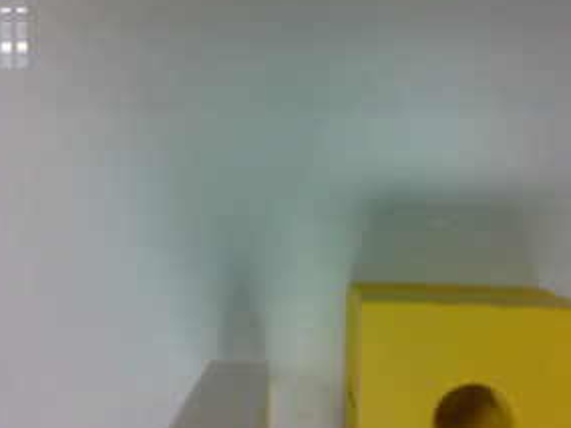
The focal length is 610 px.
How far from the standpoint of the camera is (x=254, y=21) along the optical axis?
6.15 inches

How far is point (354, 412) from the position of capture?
0.135 metres

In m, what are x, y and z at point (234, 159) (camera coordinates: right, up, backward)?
(-0.013, 0.014, -0.157)

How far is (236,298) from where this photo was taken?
15.8 centimetres

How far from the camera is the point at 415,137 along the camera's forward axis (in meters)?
0.156

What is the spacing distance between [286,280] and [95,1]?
85 mm

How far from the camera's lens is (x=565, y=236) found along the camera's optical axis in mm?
156

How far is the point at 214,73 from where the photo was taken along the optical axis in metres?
0.157

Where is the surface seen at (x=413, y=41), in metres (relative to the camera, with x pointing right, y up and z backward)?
(0.032, 0.044, -0.156)

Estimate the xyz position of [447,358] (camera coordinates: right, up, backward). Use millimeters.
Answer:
(34, -30, -129)

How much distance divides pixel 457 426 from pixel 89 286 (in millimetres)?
96

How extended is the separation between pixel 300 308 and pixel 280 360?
0.047 feet

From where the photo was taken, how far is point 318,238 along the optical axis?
0.516 ft

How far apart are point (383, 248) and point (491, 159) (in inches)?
1.40

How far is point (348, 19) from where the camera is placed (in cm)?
15.6

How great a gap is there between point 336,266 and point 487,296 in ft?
0.123

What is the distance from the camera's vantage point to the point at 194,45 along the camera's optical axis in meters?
0.157

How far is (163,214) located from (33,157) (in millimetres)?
36
